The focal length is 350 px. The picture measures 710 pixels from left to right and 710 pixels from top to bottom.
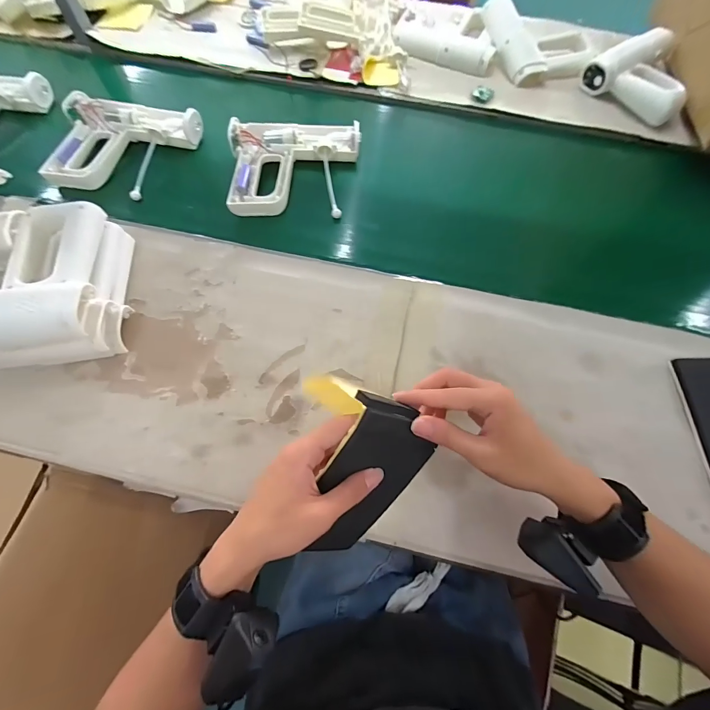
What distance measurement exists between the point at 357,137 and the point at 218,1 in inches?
21.92

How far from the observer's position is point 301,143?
58.5cm

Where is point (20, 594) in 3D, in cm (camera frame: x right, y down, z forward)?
(-36.2, 26.0, 37.4)

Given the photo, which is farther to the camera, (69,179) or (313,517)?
(69,179)

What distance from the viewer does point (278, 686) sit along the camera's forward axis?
0.38 meters

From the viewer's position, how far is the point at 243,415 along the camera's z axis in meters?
0.42

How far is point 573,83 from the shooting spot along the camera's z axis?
691 millimetres

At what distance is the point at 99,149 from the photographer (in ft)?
1.92

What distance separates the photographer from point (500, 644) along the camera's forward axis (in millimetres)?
411

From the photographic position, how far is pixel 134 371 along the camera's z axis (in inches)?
17.59

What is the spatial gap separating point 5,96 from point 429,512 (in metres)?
0.98

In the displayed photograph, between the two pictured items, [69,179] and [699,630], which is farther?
[69,179]

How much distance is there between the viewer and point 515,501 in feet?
1.22

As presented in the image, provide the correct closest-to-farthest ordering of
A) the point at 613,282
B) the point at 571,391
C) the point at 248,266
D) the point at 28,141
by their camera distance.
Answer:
1. the point at 571,391
2. the point at 248,266
3. the point at 28,141
4. the point at 613,282

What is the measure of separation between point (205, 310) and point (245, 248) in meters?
0.11

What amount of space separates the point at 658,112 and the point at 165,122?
857mm

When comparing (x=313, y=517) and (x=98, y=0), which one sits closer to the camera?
(x=313, y=517)

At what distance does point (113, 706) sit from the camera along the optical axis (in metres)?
0.27

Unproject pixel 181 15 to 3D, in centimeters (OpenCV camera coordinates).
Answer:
(-36.8, -71.8, 73.1)

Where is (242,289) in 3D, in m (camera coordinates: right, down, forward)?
(-0.158, -0.092, 0.485)

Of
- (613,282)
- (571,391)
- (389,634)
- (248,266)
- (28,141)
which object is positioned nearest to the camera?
(389,634)

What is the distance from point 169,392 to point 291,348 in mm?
161

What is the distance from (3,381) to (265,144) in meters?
0.51
